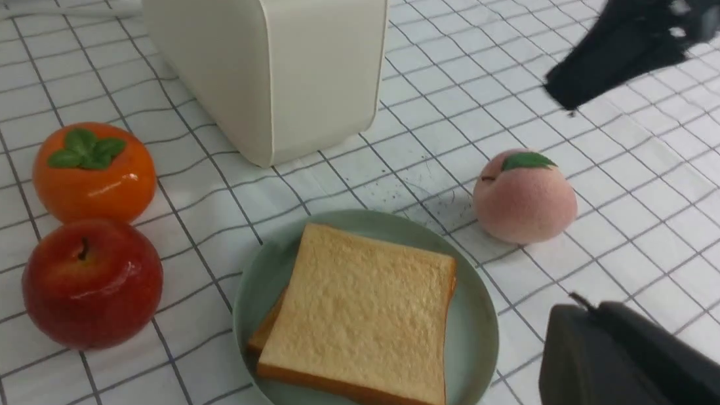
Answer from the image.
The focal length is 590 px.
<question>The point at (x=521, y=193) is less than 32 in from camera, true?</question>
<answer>Yes.</answer>
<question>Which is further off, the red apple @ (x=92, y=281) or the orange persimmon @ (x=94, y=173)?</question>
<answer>Farther: the orange persimmon</answer>
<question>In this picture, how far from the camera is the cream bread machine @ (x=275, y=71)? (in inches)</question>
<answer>Around 16 in.</answer>
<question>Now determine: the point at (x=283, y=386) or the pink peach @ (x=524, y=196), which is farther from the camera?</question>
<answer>The pink peach @ (x=524, y=196) is more distant.</answer>
